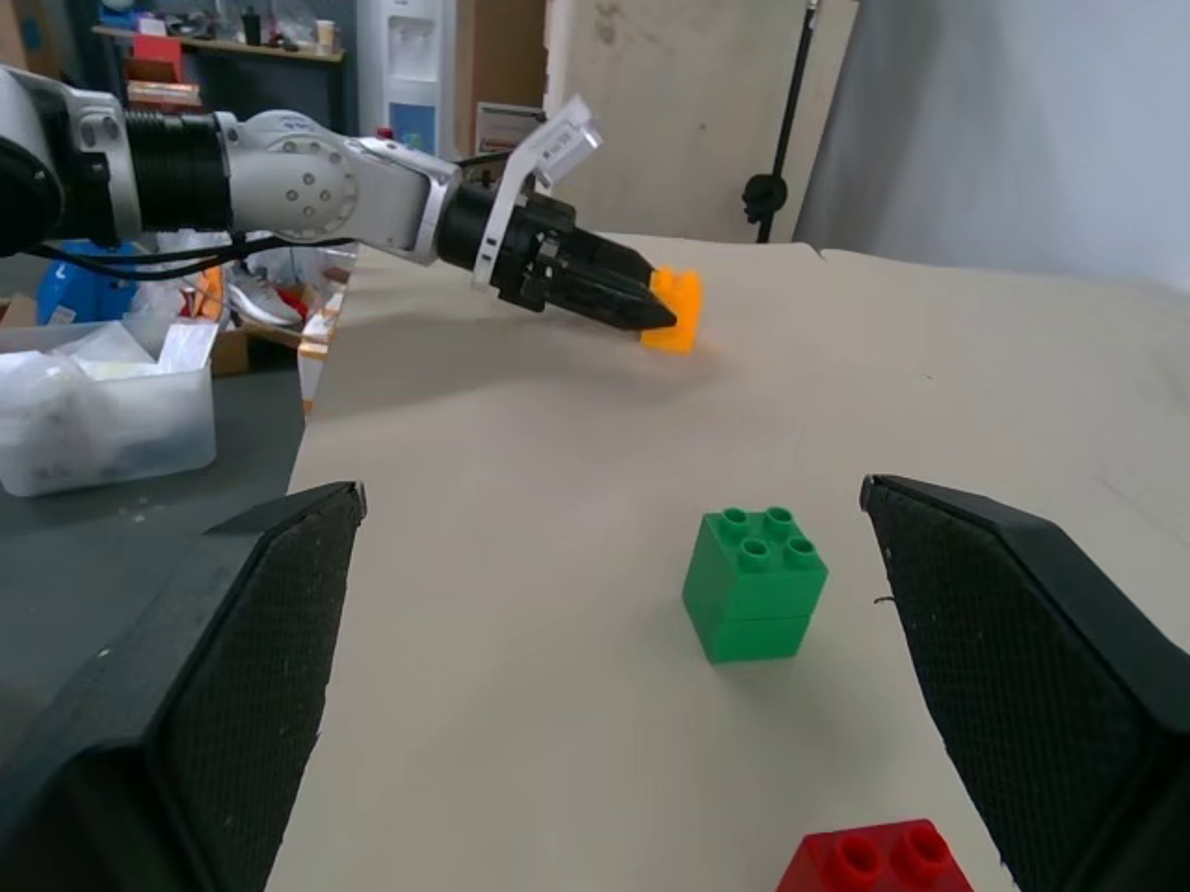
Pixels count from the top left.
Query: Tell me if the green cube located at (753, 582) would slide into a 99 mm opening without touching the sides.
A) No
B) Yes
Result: B)
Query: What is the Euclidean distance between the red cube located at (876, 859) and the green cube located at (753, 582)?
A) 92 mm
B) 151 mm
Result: A)
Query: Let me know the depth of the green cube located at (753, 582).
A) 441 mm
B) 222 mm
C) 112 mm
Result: B)
